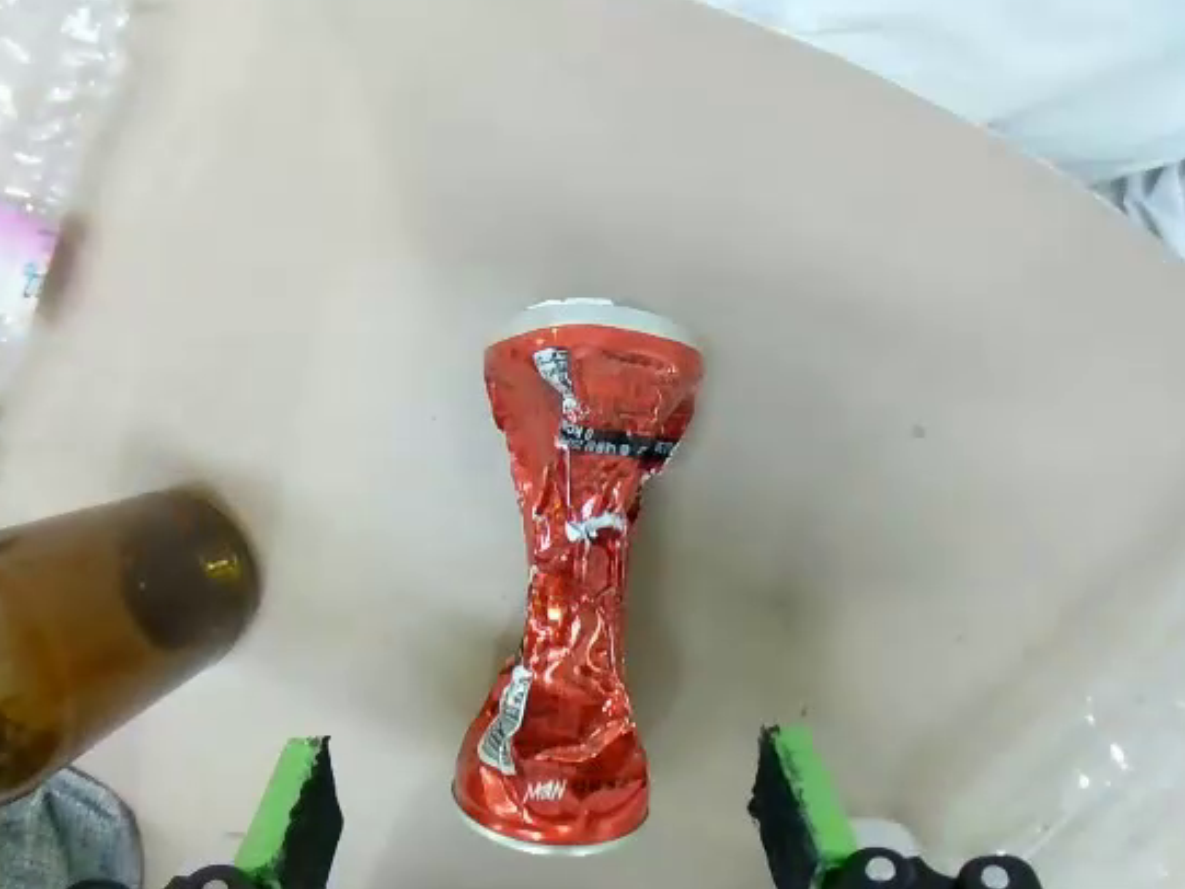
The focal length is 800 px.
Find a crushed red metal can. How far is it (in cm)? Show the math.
Pixel: (572, 576)
Opposite edges: (558, 848), (598, 302)
Apparent size = √((598 − 558)² + (848 − 302)²) = 547 px
Actual size ≈ 12.3 cm
Distance = focal length × actual size ÷ apparent size = 800 × 12.3 ÷ 547 = 18.0 cm
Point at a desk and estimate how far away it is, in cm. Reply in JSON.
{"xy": [270, 292], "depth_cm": 21.7}
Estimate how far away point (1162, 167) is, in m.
0.180
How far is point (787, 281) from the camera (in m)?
0.203
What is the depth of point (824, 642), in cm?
21.6
